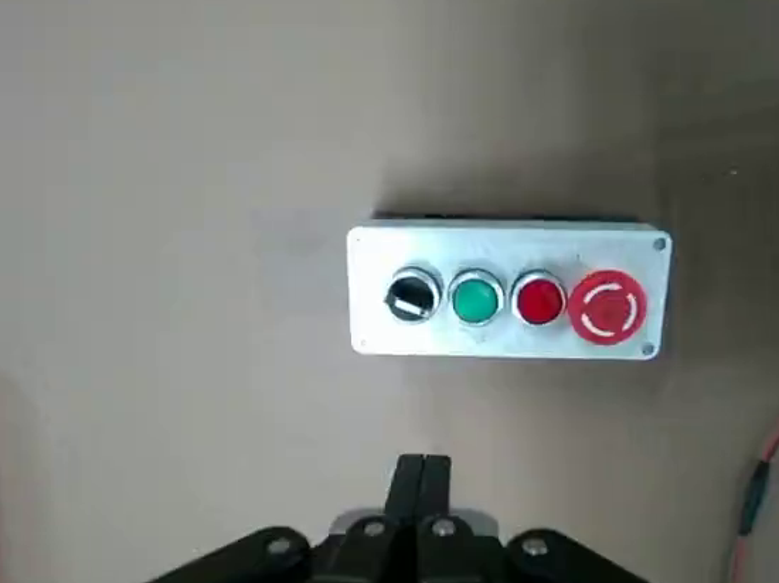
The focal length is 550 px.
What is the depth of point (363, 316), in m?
0.300
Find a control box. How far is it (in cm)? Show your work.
Pixel: (574, 290)
Opposite edges: (349, 286), (666, 291)
Apparent size = sqrt((666 - 349)^2 + (291 - 286)^2) = 317 px
Actual size: about 16.8 cm
Depth = focal length * actual size / apparent size = 550 * 16.8 / 317 = 29.1 cm
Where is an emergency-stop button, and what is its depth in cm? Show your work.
Pixel: (605, 306)
Opposite edges: (568, 307), (646, 307)
Apparent size = 646 - 568 = 78 px
Actual size: about 3.9 cm
Depth = focal length * actual size / apparent size = 550 * 3.9 / 78 = 27.5 cm
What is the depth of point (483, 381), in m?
0.380
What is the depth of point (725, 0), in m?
0.311
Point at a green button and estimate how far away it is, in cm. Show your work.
Pixel: (476, 304)
Opposite edges: (452, 301), (497, 301)
Apparent size = 497 - 452 = 45 px
Actual size: about 2.3 cm
Depth = focal length * actual size / apparent size = 550 * 2.3 / 45 = 28.1 cm
